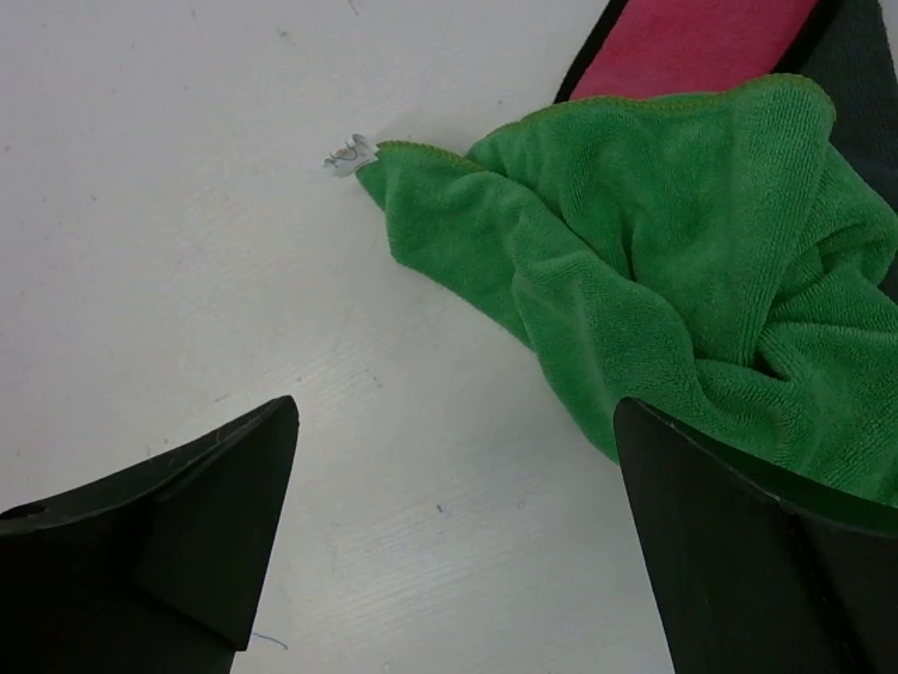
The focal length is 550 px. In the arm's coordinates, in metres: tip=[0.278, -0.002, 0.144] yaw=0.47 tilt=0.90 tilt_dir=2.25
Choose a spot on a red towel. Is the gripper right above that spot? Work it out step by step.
Red towel: pixel (695, 42)
Going straight down, the gripper lands at: (524, 381)
Gap right in the image ≈ 0.080 m
Gap up in the image ≈ 0.156 m
Image right, in the arm's axes = (cos(yaw), sin(yaw)) = (cos(0.47), sin(0.47)) = (0.892, 0.453)
Image up, in the arm's axes = (-sin(yaw), cos(yaw)) = (-0.453, 0.892)
Move = gap right × image right + gap up × image up = 0.080 × (0.892, 0.453) + 0.156 × (-0.453, 0.892) = (0.001, 0.175) m
Goal = tip + move = (0.278, -0.002) + (0.001, 0.175) = (0.279, 0.173) m
Length of the move = √(0.001² + 0.175²) = 0.175 m
Lined up (within 0.02 m)? 0.175 ≥ 0.02, so no
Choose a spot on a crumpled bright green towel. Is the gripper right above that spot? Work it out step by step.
Crumpled bright green towel: pixel (660, 268)
Going straight down, the gripper lands at: (524, 381)
Gap right in the image ≈ 0.060 m
Gap up in the image ≈ 0.048 m
Image right, in the arm's axes = (cos(yaw), sin(yaw)) = (cos(0.47), sin(0.47)) = (0.892, 0.453)
Image up, in the arm's axes = (-sin(yaw), cos(yaw)) = (-0.453, 0.892)
Move = gap right × image right + gap up × image up = 0.060 × (0.892, 0.453) + 0.048 × (-0.453, 0.892) = (0.032, 0.070) m
Goal = tip + move = (0.278, -0.002) + (0.032, 0.070) = (0.310, 0.068) m
Length of the move = √(0.032² + 0.070²) = 0.077 m
Lined up (within 0.02 m)? 0.077 ≥ 0.02, so no
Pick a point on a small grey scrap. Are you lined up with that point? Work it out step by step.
Small grey scrap: pixel (347, 153)
Going straight down, the gripper lands at: (524, 381)
Gap right in the image ≈ -0.085 m
Gap up in the image ≈ 0.114 m
Image right, in the arm's axes = (cos(yaw), sin(yaw)) = (cos(0.47), sin(0.47)) = (0.892, 0.453)
Image up, in the arm's axes = (-sin(yaw), cos(yaw)) = (-0.453, 0.892)
Move = gap right × image right + gap up × image up = -0.085 × (0.892, 0.453) + 0.114 × (-0.453, 0.892) = (-0.127, 0.063) m
Goal = tip + move = (0.278, -0.002) + (-0.127, 0.063) = (0.151, 0.061) m
Length of the move = √((-0.127)² + 0.063²) = 0.142 m
Lined up (within 0.02 m)? 0.142 ≥ 0.02, so no
